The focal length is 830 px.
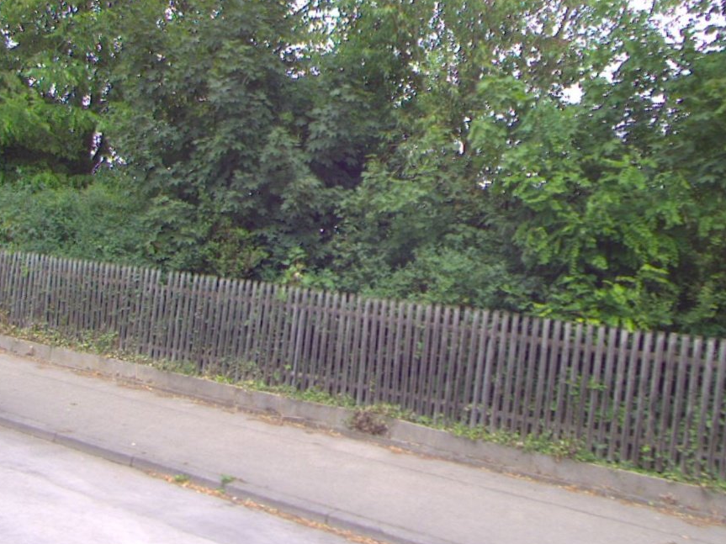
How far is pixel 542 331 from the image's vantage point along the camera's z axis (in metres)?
8.38

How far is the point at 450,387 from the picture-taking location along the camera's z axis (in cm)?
846

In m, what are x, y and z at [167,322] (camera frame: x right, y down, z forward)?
(-2.50, 0.62, 10.58)

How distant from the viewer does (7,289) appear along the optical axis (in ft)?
40.3

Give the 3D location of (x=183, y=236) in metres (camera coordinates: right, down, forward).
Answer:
(-2.35, -0.44, 10.91)

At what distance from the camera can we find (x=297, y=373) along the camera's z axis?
31.0ft

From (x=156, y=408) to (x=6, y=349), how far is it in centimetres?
405

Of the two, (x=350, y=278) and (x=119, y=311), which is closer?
(x=350, y=278)

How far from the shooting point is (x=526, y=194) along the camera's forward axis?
8328 mm

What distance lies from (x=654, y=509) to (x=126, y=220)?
29.6 ft

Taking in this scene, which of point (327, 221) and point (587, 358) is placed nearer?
point (587, 358)

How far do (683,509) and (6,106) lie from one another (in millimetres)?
12219

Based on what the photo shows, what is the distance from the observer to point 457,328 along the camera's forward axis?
27.8 feet

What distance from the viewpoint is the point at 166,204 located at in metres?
11.6

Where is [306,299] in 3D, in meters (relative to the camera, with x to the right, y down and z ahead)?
(-0.65, 0.31, 9.53)

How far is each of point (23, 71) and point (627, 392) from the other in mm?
13239

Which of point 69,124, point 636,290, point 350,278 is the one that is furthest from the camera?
point 69,124

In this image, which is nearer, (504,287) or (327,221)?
(504,287)

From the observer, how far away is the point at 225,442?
7.93m

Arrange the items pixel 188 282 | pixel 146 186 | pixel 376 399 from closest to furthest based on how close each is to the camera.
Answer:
1. pixel 376 399
2. pixel 188 282
3. pixel 146 186

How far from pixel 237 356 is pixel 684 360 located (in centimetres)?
513

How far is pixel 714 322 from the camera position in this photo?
7943mm

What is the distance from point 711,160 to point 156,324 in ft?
22.7
